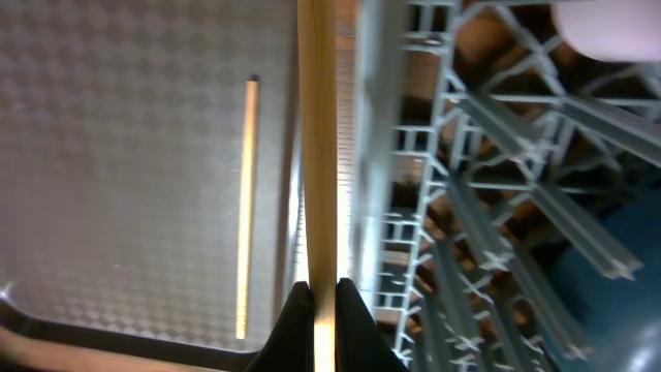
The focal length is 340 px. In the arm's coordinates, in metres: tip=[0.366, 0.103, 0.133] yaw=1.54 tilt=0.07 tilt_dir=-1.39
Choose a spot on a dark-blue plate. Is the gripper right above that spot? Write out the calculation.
Dark-blue plate: pixel (606, 302)
Where the gripper would land: (344, 145)
Offset right in the picture ≈ 0.137 m
Offset up in the picture ≈ -0.053 m
Picture right, in the arm's axes = (cos(yaw), sin(yaw)) = (cos(1.54), sin(1.54)) = (0.031, 1.000)
Picture up, in the arm's axes = (-sin(yaw), cos(yaw)) = (-1.000, 0.031)
Move = offset right · picture right + offset up · picture up = 0.137 · (0.031, 1.000) + (-0.053) · (-1.000, 0.031) = (0.057, 0.135) m
Target = tip + move = (0.366, 0.103) + (0.057, 0.135) = (0.423, 0.238) m
Distance to move = √(0.057² + 0.135²) = 0.147 m
Lined up (within 0.02 m)? 0.147 ≥ 0.02, so no
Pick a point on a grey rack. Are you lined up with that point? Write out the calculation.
Grey rack: pixel (465, 208)
Where the gripper would land: (344, 145)
Offset right in the picture ≈ 0.068 m
Offset up in the picture ≈ -0.016 m
Picture right, in the arm's axes = (cos(yaw), sin(yaw)) = (cos(1.54), sin(1.54)) = (0.031, 1.000)
Picture up, in the arm's axes = (-sin(yaw), cos(yaw)) = (-1.000, 0.031)
Move = offset right · picture right + offset up · picture up = 0.068 · (0.031, 1.000) + (-0.016) · (-1.000, 0.031) = (0.018, 0.068) m
Target = tip + move = (0.366, 0.103) + (0.018, 0.068) = (0.384, 0.171) m
Distance to move = √(0.018² + 0.068²) = 0.070 m
Lined up (within 0.02 m)? 0.070 ≥ 0.02, so no
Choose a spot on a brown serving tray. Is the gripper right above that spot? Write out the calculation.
Brown serving tray: pixel (125, 155)
Where the gripper would land: (344, 145)
Offset right in the picture ≈ -0.160 m
Offset up in the picture ≈ -0.013 m
Picture right, in the arm's axes = (cos(yaw), sin(yaw)) = (cos(1.54), sin(1.54)) = (0.031, 1.000)
Picture up, in the arm's axes = (-sin(yaw), cos(yaw)) = (-1.000, 0.031)
Move = offset right · picture right + offset up · picture up = -0.160 · (0.031, 1.000) + (-0.013) · (-1.000, 0.031) = (0.008, -0.160) m
Target = tip + move = (0.366, 0.103) + (0.008, -0.160) = (0.374, -0.057) m
Distance to move = √(0.008² + (-0.160)²) = 0.160 m
Lined up (within 0.02 m)? 0.160 ≥ 0.02, so no
